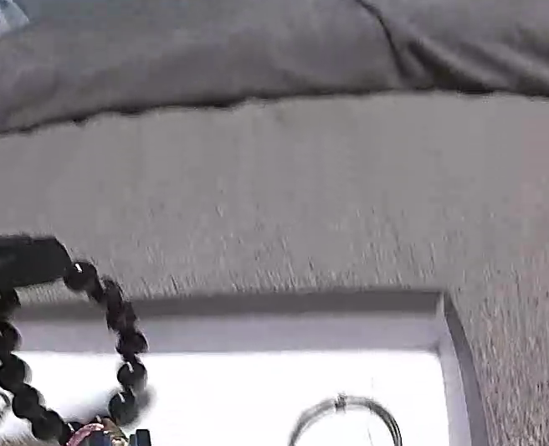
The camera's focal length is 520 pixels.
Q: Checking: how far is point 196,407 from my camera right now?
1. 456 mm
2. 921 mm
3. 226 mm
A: 3. 226 mm
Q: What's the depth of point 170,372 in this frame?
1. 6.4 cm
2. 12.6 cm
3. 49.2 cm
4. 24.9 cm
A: 4. 24.9 cm
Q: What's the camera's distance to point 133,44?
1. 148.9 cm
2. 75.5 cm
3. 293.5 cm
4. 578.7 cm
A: 2. 75.5 cm
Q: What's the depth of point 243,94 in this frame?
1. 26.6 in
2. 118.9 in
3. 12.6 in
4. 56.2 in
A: 1. 26.6 in
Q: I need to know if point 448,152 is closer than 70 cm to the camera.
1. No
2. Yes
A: 2. Yes
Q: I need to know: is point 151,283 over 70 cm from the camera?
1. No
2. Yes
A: 1. No
